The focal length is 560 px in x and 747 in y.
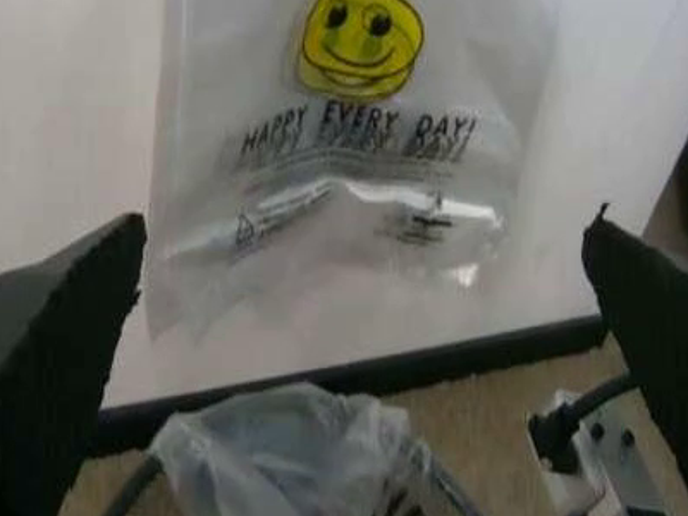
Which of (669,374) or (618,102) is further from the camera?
(618,102)

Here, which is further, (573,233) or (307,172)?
(573,233)

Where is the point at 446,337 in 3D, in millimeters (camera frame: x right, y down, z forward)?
(129, 75, 718)

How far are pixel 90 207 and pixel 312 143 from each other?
0.190 meters

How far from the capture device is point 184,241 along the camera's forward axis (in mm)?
409

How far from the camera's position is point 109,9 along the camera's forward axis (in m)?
0.383

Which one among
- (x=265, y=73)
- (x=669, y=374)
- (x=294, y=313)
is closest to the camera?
(x=669, y=374)

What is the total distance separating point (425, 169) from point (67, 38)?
299 millimetres

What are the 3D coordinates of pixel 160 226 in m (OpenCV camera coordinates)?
(-0.129, -0.017, 0.385)

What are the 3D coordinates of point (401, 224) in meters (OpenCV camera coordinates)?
(0.053, -0.024, 0.520)

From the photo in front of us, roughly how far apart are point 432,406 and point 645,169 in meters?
0.347

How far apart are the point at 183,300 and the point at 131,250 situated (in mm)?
328

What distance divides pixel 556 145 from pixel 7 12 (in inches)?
20.99

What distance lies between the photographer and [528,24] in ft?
1.466

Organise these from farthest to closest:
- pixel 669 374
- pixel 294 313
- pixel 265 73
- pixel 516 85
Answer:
1. pixel 294 313
2. pixel 516 85
3. pixel 265 73
4. pixel 669 374

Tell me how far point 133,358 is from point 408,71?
33.6cm

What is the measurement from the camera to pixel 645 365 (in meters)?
0.107

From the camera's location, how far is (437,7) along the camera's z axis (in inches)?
17.12

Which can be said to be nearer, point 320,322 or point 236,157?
point 236,157

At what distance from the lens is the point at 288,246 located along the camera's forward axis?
0.501m

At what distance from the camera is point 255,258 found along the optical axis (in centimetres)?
47.9

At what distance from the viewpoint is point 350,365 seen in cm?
67.0

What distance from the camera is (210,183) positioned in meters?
0.404
